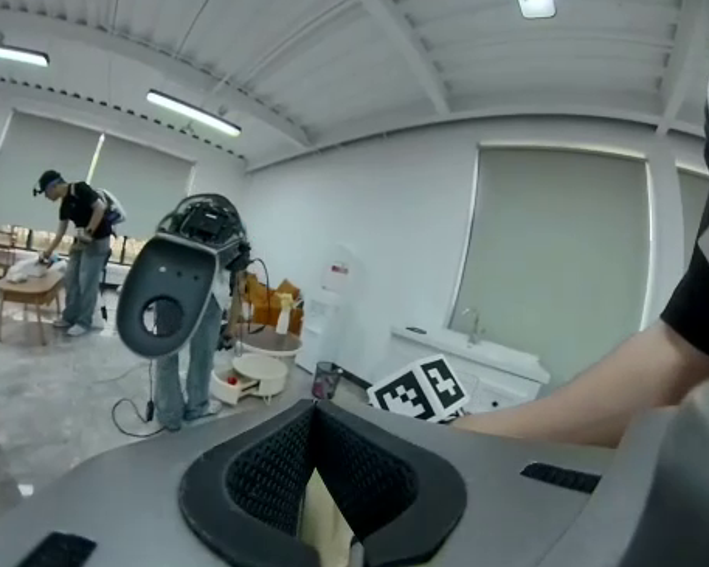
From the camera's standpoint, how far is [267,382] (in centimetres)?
148.9

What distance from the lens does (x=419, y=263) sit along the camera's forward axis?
2150mm

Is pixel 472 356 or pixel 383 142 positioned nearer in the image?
pixel 472 356

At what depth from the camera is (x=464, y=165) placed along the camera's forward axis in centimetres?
201.8

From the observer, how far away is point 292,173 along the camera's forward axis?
3.282 metres

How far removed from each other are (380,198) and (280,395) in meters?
2.118

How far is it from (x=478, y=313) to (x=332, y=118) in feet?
8.570

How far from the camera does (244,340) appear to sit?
143.4 cm

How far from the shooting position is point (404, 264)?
2.223 m

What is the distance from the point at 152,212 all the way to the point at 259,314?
2.866 metres

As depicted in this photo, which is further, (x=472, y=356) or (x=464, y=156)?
(x=464, y=156)

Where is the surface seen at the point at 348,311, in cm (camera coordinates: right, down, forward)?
(-6.0, 29.1, 244.4)

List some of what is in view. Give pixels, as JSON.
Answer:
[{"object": "pale strip", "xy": [329, 535]}]

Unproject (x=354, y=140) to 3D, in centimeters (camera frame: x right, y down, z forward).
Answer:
(5.3, -178.2, 270.6)

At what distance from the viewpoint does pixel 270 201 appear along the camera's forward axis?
3480 mm

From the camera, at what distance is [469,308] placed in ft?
6.193

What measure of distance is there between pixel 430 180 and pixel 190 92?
2.997 metres

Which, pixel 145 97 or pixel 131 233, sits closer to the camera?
pixel 145 97
